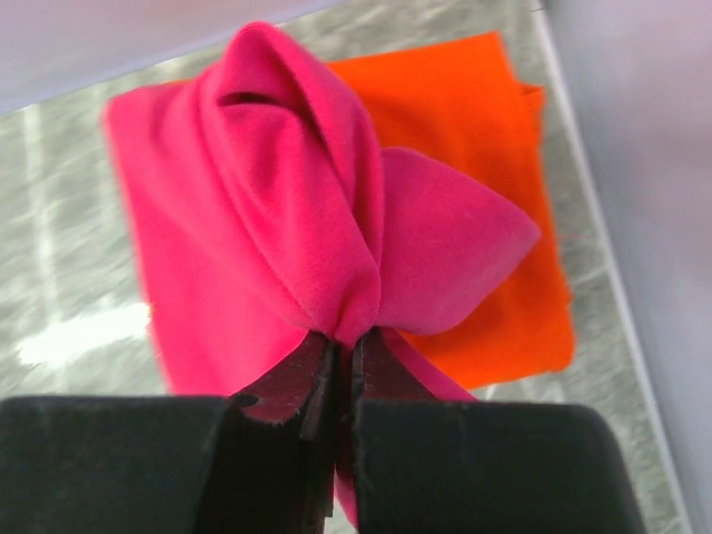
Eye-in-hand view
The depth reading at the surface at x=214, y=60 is 10.9 inches.
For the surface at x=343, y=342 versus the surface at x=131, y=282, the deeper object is the surface at x=131, y=282.
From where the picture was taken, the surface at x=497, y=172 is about 10.0 inches away.
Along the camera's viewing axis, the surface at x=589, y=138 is 12.4 inches out.
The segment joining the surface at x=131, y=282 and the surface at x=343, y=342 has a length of 9.0 inches.
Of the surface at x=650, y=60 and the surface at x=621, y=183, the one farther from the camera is the surface at x=621, y=183.
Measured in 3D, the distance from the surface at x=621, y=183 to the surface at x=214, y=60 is 11.2 inches.
